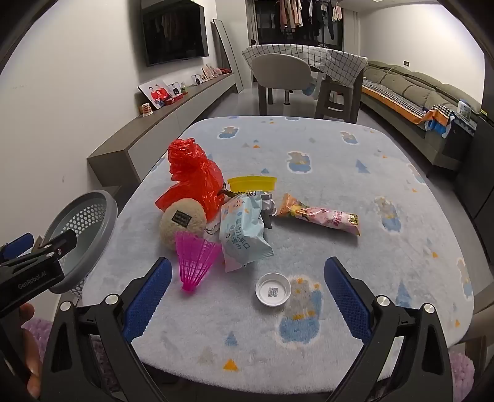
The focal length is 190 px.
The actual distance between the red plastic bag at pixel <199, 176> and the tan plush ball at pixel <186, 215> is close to 2.7 in.
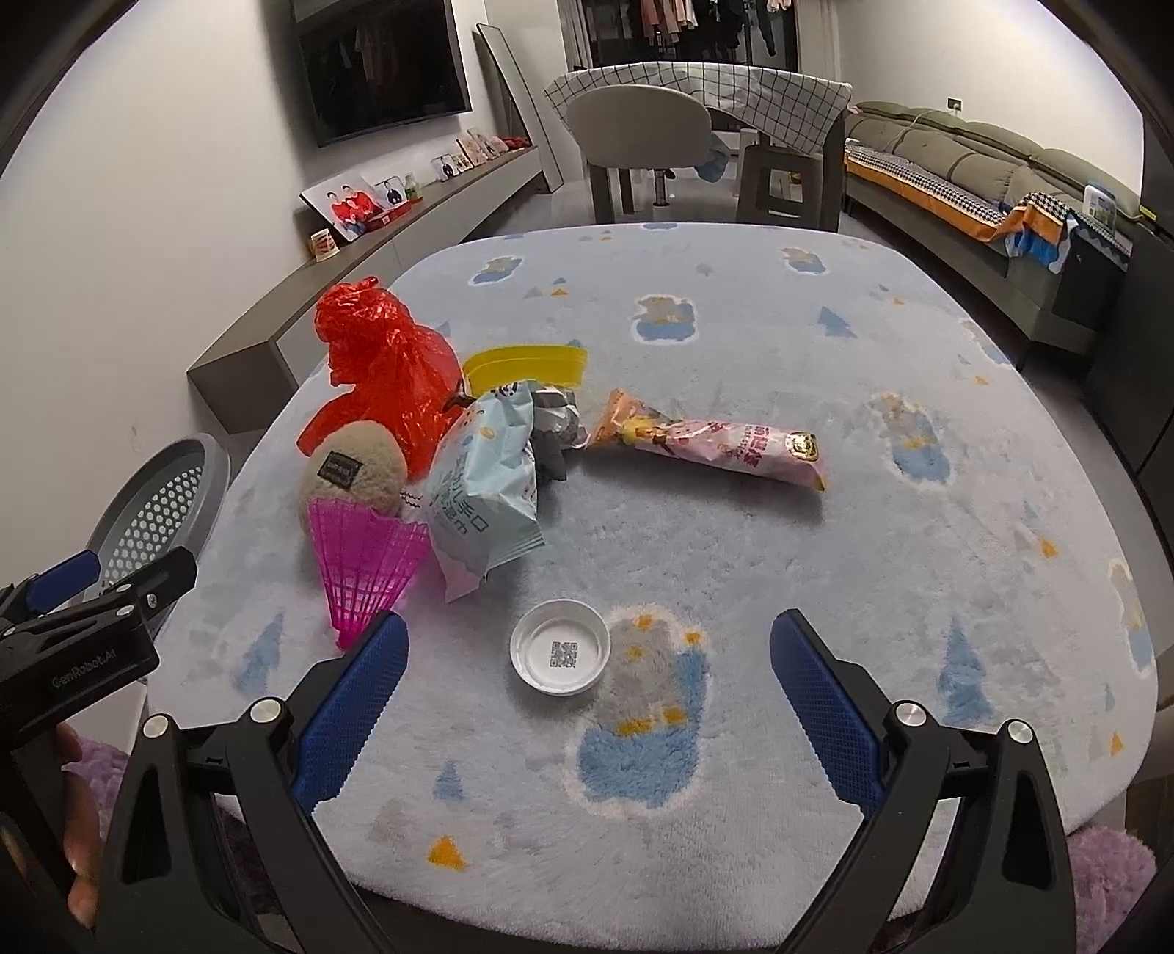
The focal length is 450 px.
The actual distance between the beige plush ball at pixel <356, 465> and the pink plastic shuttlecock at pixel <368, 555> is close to 2.5 in.
